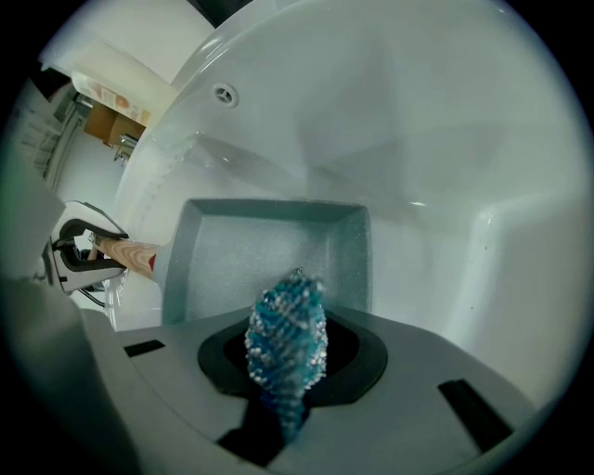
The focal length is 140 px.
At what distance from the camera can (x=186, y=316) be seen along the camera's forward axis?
0.126 meters

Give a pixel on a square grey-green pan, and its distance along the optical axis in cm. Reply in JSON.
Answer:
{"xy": [270, 260], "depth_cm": 14.7}

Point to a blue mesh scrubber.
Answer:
(288, 329)

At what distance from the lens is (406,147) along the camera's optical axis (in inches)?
2.79

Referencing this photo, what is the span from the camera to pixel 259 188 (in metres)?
0.184

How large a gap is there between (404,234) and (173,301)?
24.2cm

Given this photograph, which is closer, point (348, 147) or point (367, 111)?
point (367, 111)

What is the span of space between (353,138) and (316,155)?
0.137 feet

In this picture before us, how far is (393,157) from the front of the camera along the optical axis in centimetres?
8.4

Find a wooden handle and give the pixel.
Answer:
(129,252)

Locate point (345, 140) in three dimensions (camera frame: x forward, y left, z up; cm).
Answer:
(9.2, -3.7, 7.2)

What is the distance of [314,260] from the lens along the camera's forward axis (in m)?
0.144

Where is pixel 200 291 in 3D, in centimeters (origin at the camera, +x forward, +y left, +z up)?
(13.7, 11.1, -6.6)

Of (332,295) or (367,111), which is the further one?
(332,295)

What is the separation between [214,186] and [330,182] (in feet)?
0.536

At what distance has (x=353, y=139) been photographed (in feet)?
0.290

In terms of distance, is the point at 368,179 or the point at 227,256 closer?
the point at 368,179

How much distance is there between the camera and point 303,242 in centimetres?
15.0

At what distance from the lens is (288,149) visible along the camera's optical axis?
0.130 metres

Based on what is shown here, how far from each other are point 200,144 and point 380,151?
0.217 meters
